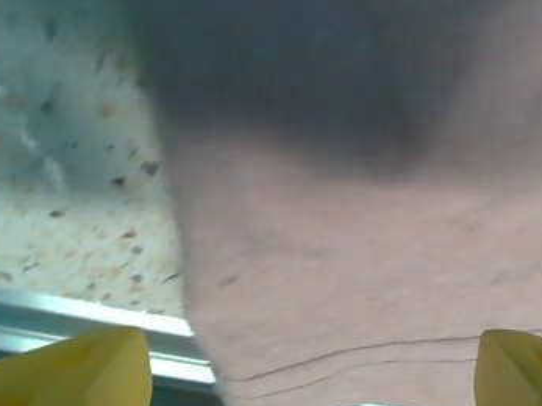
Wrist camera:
lateral and vertical gripper move to the t-shirt seen at (475, 152): Right 0.031 m, then up 0.017 m.
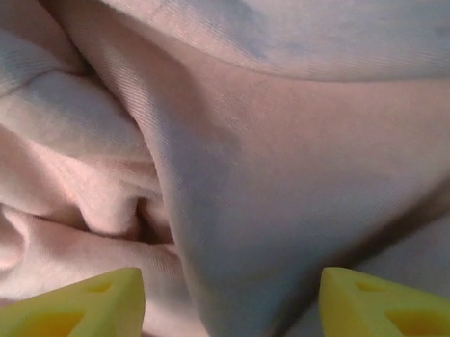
lateral and vertical gripper move to the t-shirt seen at (302, 132): Right 0.020 m, then up 0.029 m.
